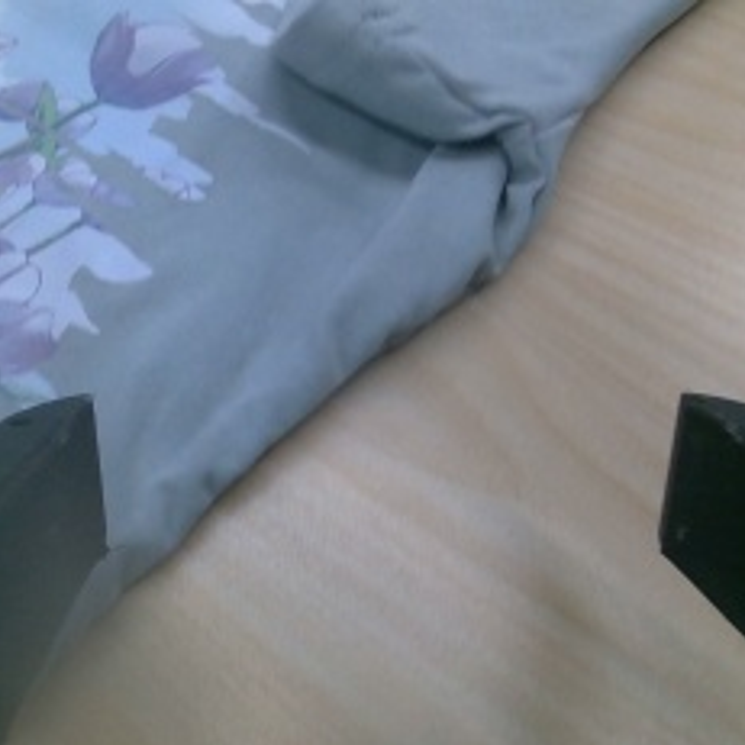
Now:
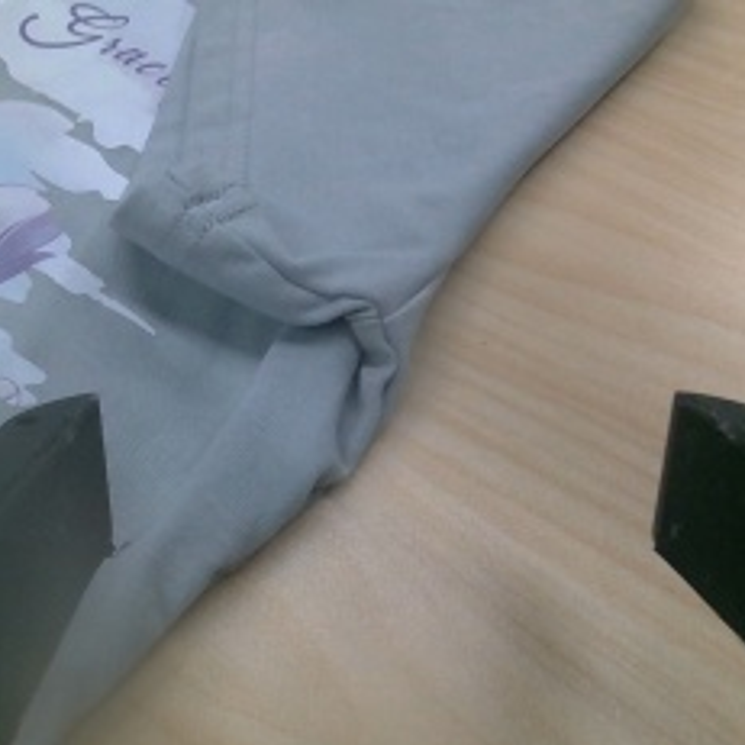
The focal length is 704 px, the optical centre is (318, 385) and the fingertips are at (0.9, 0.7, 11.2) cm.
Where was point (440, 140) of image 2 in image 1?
[567, 11]
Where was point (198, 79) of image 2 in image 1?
out of view
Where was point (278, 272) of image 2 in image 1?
[444, 84]
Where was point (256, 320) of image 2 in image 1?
[404, 147]
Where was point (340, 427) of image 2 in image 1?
[495, 227]
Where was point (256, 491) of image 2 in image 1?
[427, 266]
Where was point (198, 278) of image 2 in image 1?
[356, 100]
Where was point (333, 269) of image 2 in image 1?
[492, 87]
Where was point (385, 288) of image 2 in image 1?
[538, 108]
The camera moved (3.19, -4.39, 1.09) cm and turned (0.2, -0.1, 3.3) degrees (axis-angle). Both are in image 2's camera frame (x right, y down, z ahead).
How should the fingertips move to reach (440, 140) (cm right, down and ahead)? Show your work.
Match in image 1: (567, 11)
Lens distortion: small
With the camera's turn undone = (567, 11) rotated by (-0.2, 0.1, -3.3) degrees = (546, 0)
Parallax in y = 0 - 140 = -140 px
Pixels from centre = 0 - 385 = -385 px
Depth = (focal length * move down - pixels from centre * move ahead) / parallax = (704 * (-4.39) - (-385) * 1.09) / (-140) = (-3090.56 - (-419.65)) / (-140) = -2670.91 / (-140) = 19.1 cm
Right of the camera = (x - centre x) * depth / focal length = (440 - 318) * 19.1 / 704 = 3.3 cm
Down from the camera = (y - centre y) * depth / focal length = (140 - 385) * 19.1 / 704 = -6.6 cm
From the fingertips = (right, down, depth) - fingertips = (3.3, -6.6, 19.1) - (0.9, 0.7, 11.2) = (2.4, -7.3, 7.9) cm
Would the fingertips close on that exact spot? no
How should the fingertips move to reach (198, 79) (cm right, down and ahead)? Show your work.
Match in image 1: out of view, so can't triangulate
Depth by eye ≈ 20.7 cm
Right of the camera = (x - centre x) * depth / focal length = (198 - 318) * 20.7 / 704 = -3.5 cm
Down from the camera = (y - centre y) * depth / focal length = (79 - 385) * 20.7 / 704 = -9.0 cm
From the fingertips = (right, down, depth) - fingertips = (-3.5, -9.0, 20.7) - (0.9, 0.7, 11.2) = (-4.4, -9.7, 9.5) cm
Would the fingertips close on that exact spot? no
